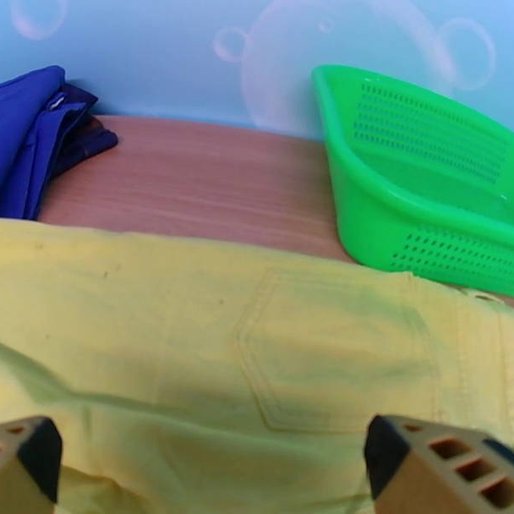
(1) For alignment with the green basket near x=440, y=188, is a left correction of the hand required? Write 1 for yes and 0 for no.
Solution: 0
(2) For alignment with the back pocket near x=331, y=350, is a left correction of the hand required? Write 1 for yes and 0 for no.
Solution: 0
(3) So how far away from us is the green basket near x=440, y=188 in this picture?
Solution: 35.2 centimeters
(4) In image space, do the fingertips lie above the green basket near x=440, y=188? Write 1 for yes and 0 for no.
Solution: 0
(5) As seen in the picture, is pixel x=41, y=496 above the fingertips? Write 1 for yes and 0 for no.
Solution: 0
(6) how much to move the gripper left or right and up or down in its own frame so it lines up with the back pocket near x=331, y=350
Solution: 7.1 centimeters to the right; 6.0 centimeters down
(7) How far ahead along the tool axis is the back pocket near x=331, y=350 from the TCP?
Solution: 10.5 centimeters
